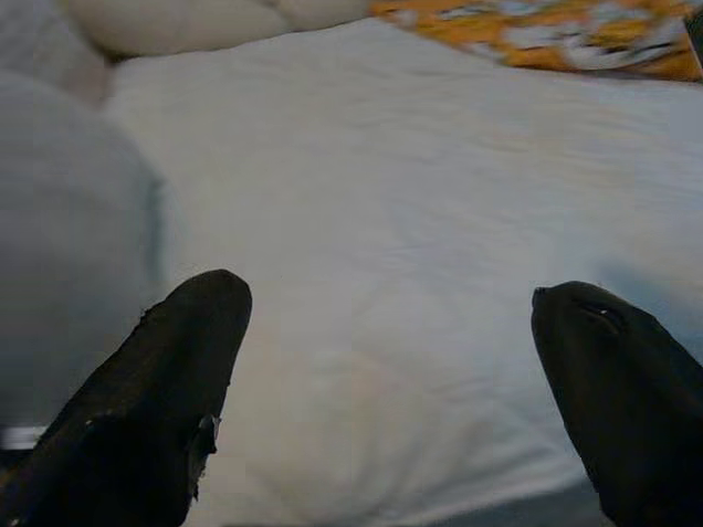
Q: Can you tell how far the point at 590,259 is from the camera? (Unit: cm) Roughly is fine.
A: 43
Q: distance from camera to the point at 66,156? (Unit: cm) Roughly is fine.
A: 39
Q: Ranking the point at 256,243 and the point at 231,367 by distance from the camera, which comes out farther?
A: point at 256,243
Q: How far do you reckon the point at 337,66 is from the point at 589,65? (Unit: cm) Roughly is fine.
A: 47
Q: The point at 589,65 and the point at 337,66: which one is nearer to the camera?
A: point at 589,65
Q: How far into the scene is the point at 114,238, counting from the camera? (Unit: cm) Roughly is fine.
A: 36
